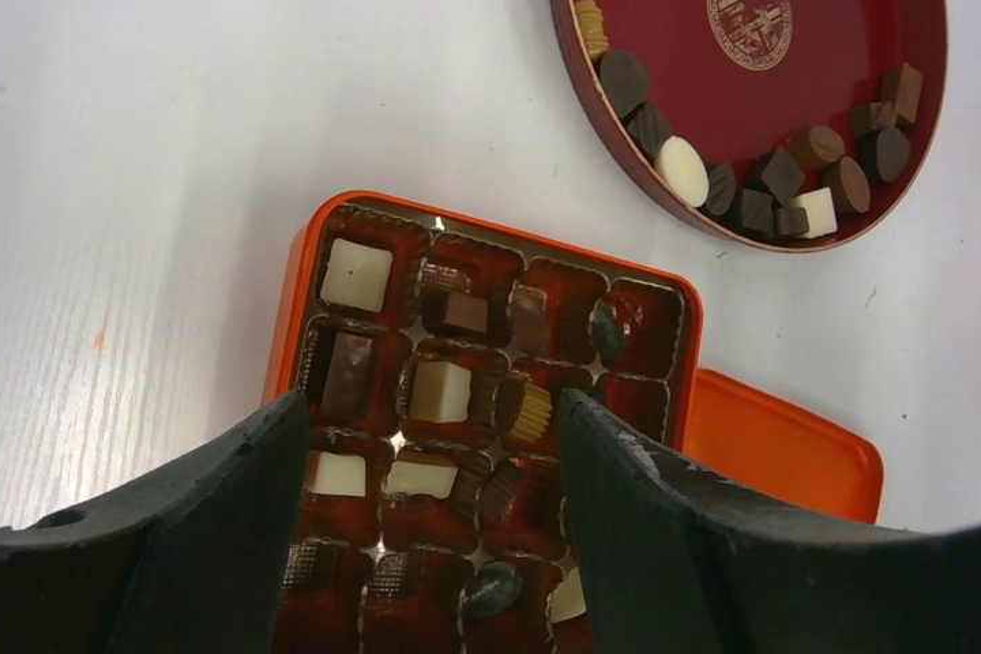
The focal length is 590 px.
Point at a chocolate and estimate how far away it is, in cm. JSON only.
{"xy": [884, 146], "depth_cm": 37.5}
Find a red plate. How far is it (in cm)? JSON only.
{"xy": [736, 98], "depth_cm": 35.0}
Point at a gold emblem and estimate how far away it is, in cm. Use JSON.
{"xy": [748, 41], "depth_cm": 35.5}
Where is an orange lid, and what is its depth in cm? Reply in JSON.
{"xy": [755, 439], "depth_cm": 35.4}
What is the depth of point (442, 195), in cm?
28.7
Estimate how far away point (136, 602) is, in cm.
6.3
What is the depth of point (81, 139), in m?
0.232
